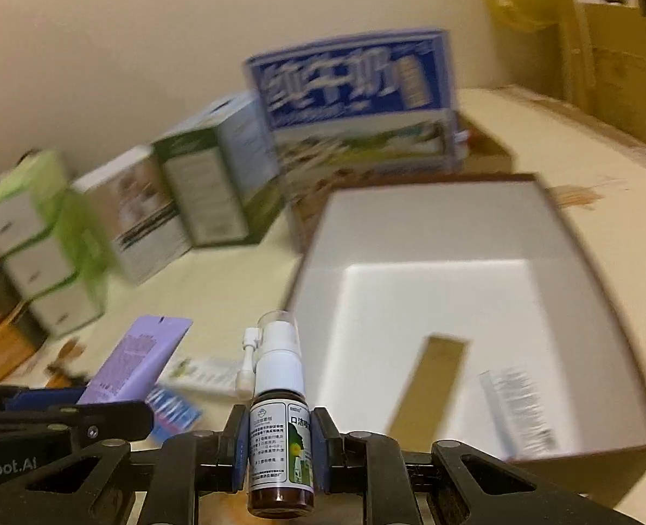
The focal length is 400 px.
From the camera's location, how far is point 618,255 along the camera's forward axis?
1.487ft

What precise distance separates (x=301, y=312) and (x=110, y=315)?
38.1cm

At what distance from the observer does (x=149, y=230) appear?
1.975ft

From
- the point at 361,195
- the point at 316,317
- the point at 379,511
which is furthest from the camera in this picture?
the point at 361,195

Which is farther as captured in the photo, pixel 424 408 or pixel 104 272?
pixel 104 272

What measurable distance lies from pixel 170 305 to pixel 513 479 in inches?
21.20

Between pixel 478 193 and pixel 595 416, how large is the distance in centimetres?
27.3

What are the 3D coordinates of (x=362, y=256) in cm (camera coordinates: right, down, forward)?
(5.0, -0.8, 51.4)

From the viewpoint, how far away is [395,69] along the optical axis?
1.339 ft

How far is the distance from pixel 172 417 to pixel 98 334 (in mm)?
270

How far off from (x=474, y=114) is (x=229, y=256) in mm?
770

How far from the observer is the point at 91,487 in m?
0.06

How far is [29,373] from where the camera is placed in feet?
1.57

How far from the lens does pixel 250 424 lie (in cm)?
12.0

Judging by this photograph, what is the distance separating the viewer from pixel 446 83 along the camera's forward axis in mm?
407

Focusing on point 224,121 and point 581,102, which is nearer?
point 224,121

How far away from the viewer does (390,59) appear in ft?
1.32

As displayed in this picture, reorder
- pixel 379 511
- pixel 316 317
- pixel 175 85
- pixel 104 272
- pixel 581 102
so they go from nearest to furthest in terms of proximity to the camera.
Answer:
pixel 379 511, pixel 316 317, pixel 104 272, pixel 581 102, pixel 175 85

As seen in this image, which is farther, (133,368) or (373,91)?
(373,91)

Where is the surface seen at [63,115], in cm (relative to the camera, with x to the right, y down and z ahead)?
(-80.8, -50.9, 105.1)

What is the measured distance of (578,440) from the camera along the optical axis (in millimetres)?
264

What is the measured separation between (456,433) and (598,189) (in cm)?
56.0

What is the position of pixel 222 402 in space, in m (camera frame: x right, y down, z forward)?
(-0.097, 0.135, 0.369)
